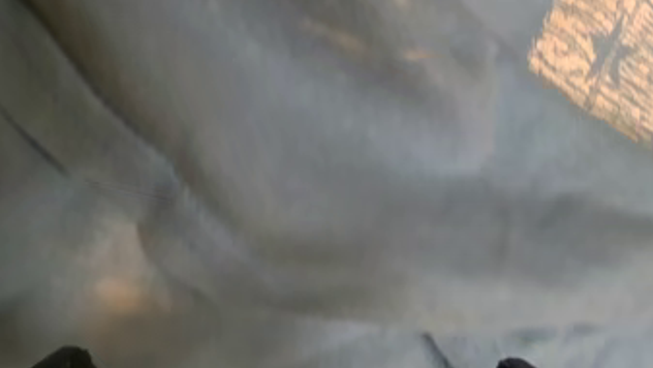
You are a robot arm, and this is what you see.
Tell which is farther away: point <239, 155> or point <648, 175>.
Point <648, 175>.
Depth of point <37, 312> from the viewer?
127 mm.
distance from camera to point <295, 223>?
134 mm.
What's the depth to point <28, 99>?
116 mm.
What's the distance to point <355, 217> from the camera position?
140 mm.
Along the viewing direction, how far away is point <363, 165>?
136 mm.
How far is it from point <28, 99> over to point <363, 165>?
69 mm.
